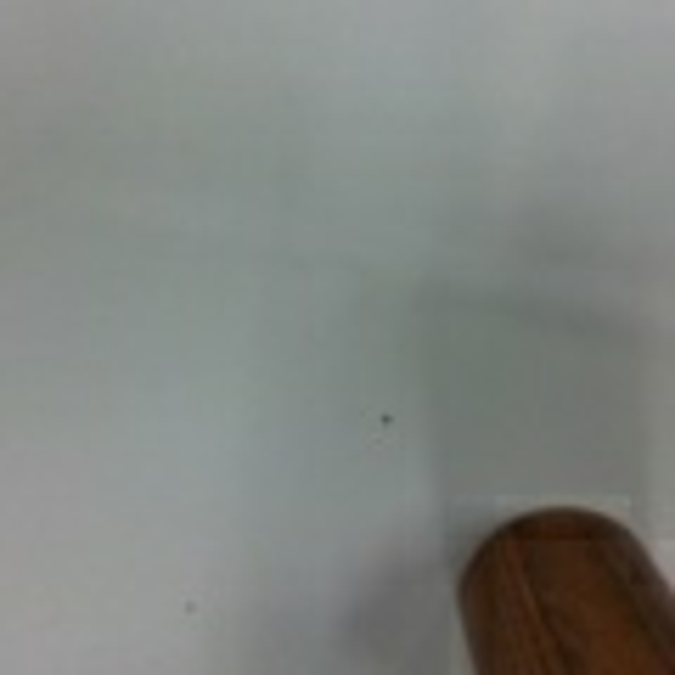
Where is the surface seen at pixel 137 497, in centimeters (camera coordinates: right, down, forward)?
(-9.6, 5.6, 36.0)

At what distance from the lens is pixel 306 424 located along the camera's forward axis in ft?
1.161

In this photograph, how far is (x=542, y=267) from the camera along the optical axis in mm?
339

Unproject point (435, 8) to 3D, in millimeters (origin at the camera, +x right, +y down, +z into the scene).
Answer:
(25, -127, 306)

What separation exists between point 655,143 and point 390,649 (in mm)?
244

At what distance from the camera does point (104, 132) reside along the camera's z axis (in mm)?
312

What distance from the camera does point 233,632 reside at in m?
0.384

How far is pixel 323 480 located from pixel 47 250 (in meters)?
0.143

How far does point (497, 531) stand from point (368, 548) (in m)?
0.057

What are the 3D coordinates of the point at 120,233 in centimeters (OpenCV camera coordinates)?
(-9.2, -5.0, 32.5)

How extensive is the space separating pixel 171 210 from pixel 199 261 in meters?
0.021

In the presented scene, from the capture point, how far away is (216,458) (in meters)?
0.356

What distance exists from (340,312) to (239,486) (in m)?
0.087

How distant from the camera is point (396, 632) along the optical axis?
0.389m

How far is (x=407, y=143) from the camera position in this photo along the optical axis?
1.048 ft

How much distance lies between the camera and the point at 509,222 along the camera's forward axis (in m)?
0.332

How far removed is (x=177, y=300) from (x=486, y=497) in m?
0.155

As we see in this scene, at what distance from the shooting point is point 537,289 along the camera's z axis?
0.342 meters
